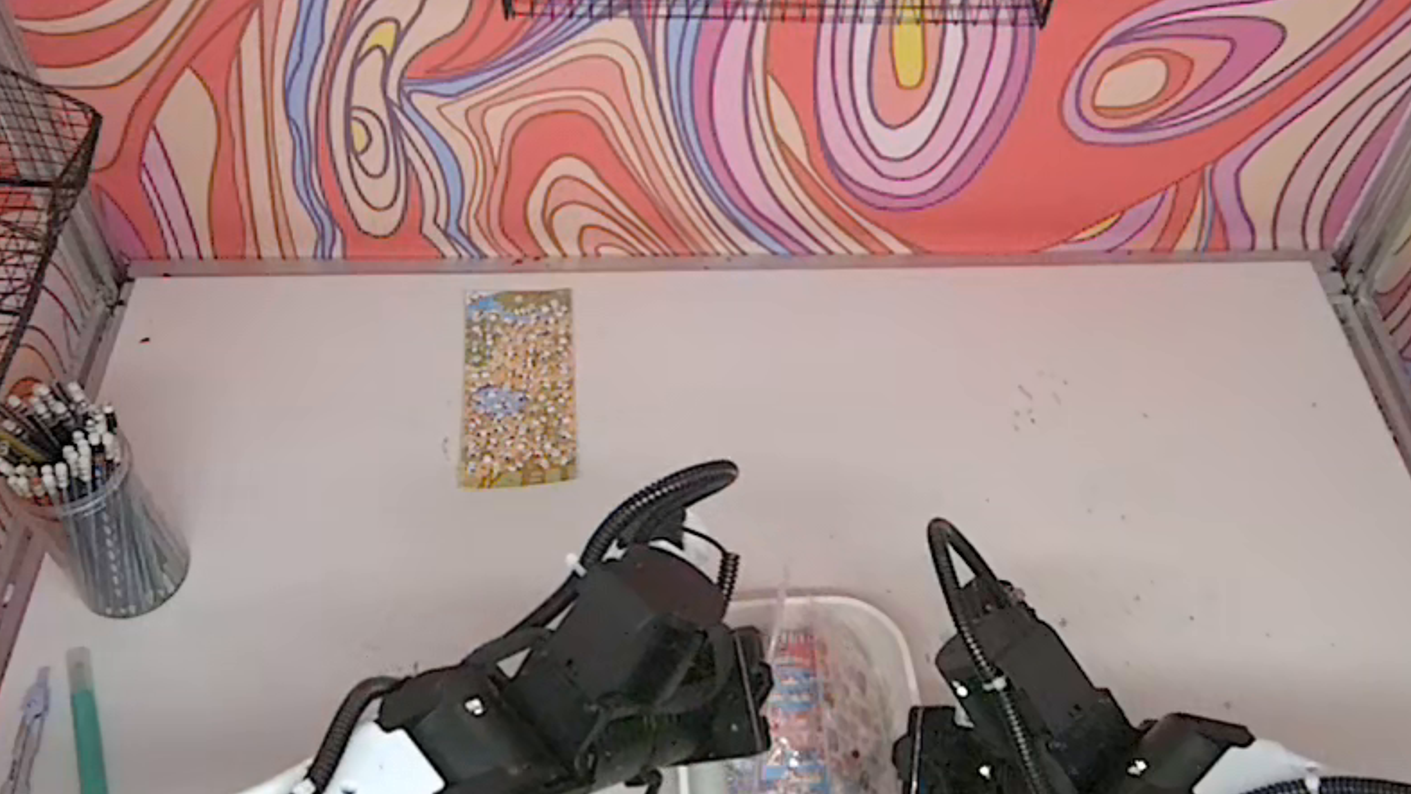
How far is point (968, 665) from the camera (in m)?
0.675
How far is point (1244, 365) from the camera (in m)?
1.152
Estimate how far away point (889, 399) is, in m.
1.130
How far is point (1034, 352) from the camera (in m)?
1.168
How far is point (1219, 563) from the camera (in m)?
1.026
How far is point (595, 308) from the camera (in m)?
1.205
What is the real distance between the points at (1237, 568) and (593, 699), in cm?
63.7
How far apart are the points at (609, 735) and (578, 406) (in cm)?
55.8
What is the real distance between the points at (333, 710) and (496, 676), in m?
0.100
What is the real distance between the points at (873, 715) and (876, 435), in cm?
27.3
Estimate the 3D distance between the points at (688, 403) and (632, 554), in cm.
50.7
